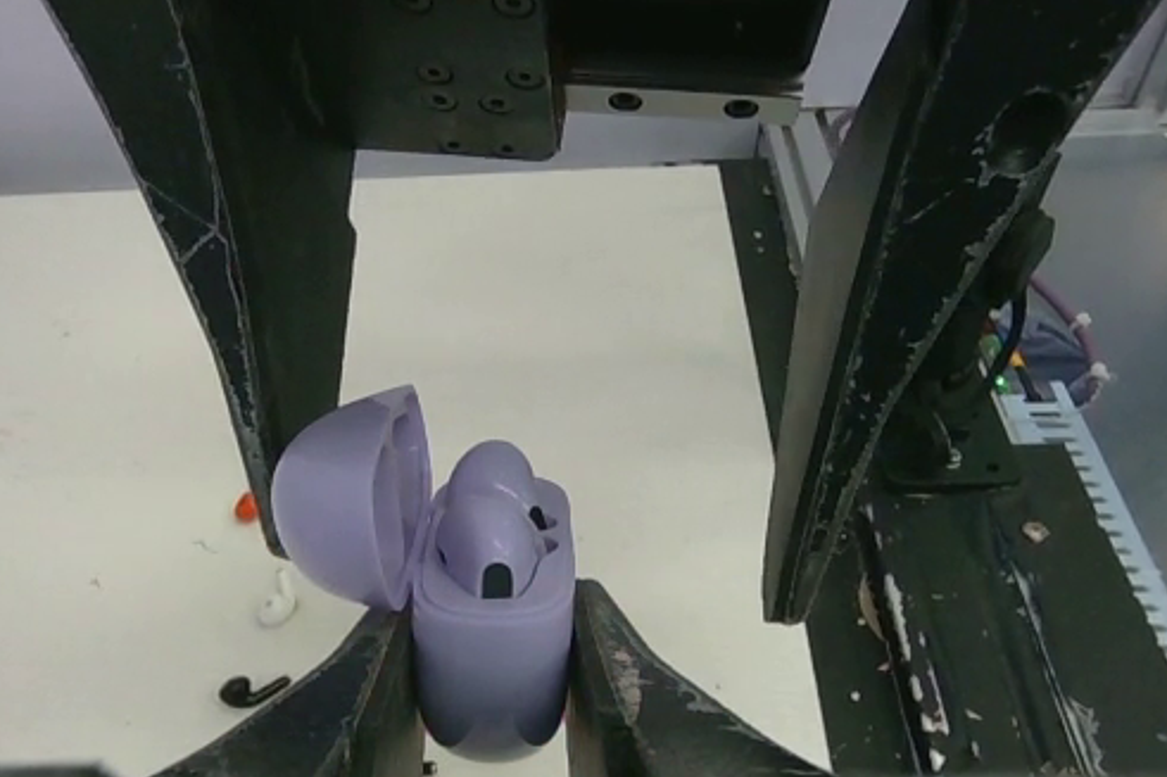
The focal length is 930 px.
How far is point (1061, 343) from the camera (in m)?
0.544
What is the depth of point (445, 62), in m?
0.144
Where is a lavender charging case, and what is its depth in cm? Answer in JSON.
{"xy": [476, 557], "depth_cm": 11.2}
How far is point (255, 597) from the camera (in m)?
0.471
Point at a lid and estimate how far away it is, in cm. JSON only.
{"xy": [355, 474], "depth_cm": 11.4}
